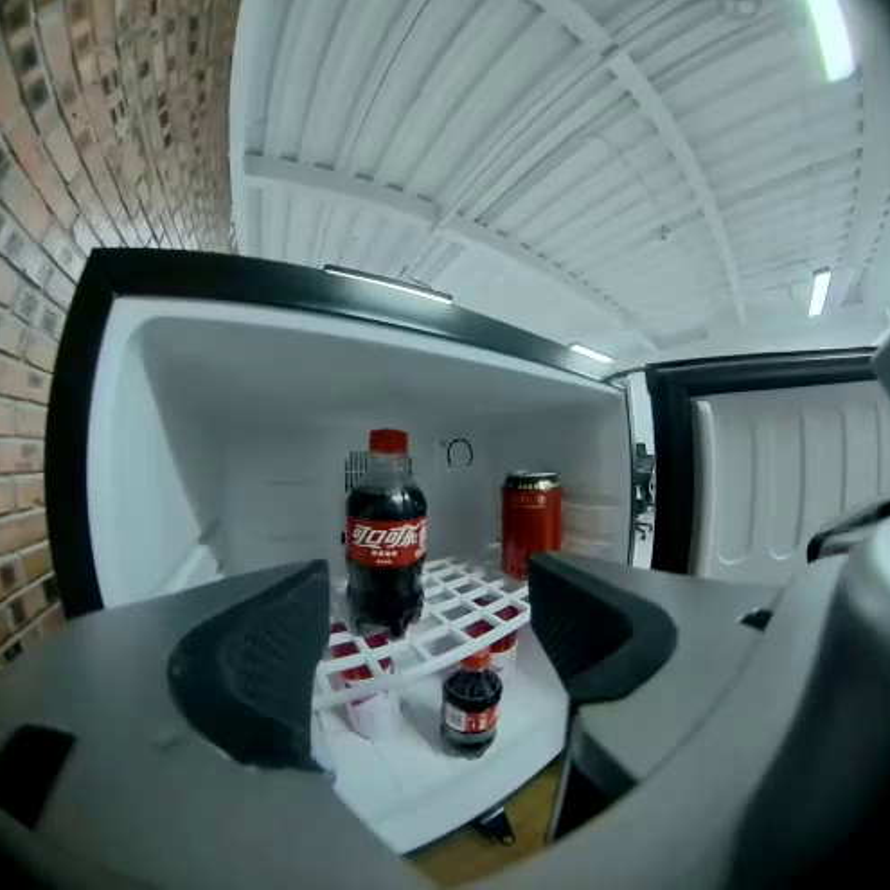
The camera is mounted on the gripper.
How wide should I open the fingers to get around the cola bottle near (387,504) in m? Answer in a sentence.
It's about 0.055 m across.
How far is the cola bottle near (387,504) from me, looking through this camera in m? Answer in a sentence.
It's about 0.178 m away.
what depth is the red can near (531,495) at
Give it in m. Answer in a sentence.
That's 0.250 m.
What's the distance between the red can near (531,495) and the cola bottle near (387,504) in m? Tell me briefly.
Estimated: 0.150 m.
